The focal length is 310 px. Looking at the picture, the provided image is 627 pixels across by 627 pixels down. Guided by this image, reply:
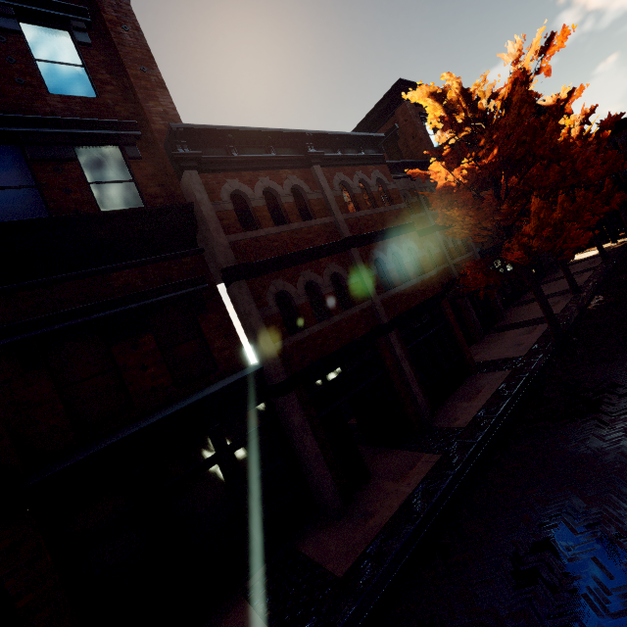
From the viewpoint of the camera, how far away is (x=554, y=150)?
10.6m

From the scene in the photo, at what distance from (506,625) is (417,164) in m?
17.4

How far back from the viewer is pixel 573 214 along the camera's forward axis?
52.4 feet

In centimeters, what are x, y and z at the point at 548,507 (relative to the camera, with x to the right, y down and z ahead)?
(399, 331, 533)

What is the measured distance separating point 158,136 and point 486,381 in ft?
40.2

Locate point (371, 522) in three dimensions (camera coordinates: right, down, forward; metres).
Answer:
(1.22, 4.39, 6.59)

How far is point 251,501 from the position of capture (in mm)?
6785

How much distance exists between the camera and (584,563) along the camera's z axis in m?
4.29

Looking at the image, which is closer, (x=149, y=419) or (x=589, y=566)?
(x=589, y=566)

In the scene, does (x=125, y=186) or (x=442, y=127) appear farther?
(x=442, y=127)

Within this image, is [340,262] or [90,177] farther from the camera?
[340,262]

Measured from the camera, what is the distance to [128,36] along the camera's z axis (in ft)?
26.0

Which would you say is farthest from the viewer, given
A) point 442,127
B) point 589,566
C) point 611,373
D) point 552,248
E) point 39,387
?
point 442,127

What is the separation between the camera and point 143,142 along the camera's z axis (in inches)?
303

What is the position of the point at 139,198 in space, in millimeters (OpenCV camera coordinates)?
(-4106, -2718, 7402)

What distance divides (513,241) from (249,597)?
12.1 m

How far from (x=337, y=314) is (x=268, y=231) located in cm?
288

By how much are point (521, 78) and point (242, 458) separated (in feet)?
42.0

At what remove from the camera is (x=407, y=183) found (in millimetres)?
15477

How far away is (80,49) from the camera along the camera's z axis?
24.3ft

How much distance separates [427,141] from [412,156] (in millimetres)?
1095

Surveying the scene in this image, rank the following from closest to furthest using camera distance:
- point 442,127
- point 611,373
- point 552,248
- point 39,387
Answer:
1. point 39,387
2. point 611,373
3. point 552,248
4. point 442,127

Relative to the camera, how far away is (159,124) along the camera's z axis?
7.76m
